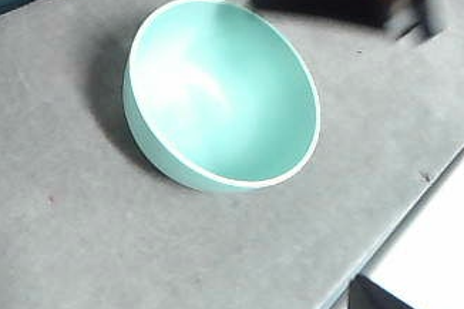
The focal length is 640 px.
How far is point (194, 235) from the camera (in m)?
0.378
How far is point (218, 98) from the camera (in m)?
0.427
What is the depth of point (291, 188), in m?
0.421
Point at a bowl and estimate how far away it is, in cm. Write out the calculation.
Location: (221, 91)
Opposite edges: (121, 94), (318, 94)
Size in pixels = 318 - 121 = 197 px
True size ≈ 12.0 cm
Depth = focal length * true size / size in pixels = 640 * 12.0 / 197 = 39.0 cm
